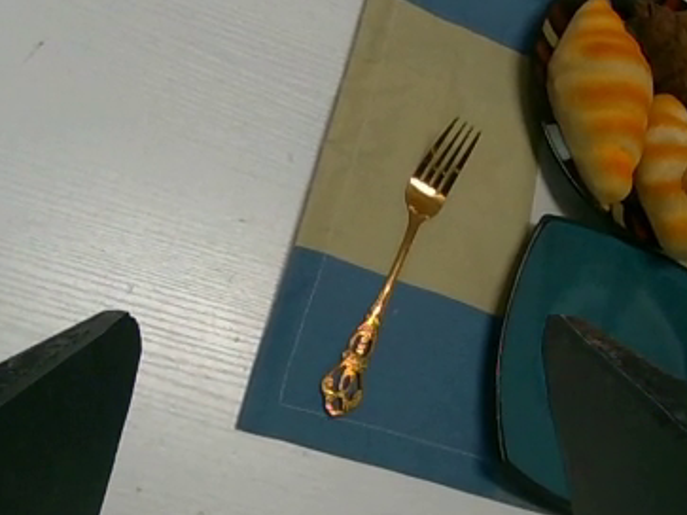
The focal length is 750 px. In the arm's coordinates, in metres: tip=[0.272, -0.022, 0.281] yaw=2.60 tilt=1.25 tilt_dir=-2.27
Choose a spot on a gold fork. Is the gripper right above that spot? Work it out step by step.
Gold fork: pixel (430, 182)
Going straight down, the gripper lands at: (140, 434)
Offset right in the image ≈ 0.165 m
Offset up in the image ≈ 0.164 m
Image right, in the arm's axes = (cos(yaw), sin(yaw)) = (cos(2.60), sin(2.60)) = (-0.857, 0.516)
Image up, in the arm's axes = (-sin(yaw), cos(yaw)) = (-0.516, -0.857)
Move = offset right · image right + offset up · image up = 0.165 · (-0.857, 0.516) + 0.164 · (-0.516, -0.857) = (-0.226, -0.055) m
Goal = tip + move = (0.272, -0.022) + (-0.226, -0.055) = (0.046, -0.077) m
Length of the move = √((-0.226)² + (-0.055)²) = 0.233 m
Lined up (within 0.02 m)? 0.233 ≥ 0.02, so no
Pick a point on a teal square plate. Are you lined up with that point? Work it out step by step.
Teal square plate: pixel (667, 313)
Going straight down, the gripper lands at: (140, 434)
Offset right in the image ≈ 0.338 m
Offset up in the image ≈ 0.090 m
Image right, in the arm's axes = (cos(yaw), sin(yaw)) = (cos(2.60), sin(2.60)) = (-0.857, 0.516)
Image up, in the arm's axes = (-sin(yaw), cos(yaw)) = (-0.516, -0.857)
Move = offset right · image right + offset up · image up = 0.338 · (-0.857, 0.516) + 0.090 · (-0.516, -0.857) = (-0.336, 0.097) m
Goal = tip + move = (0.272, -0.022) + (-0.336, 0.097) = (-0.064, 0.075) m
Length of the move = √((-0.336)² + 0.097²) = 0.350 m
Lined up (within 0.02 m)? 0.350 ≥ 0.02, so no
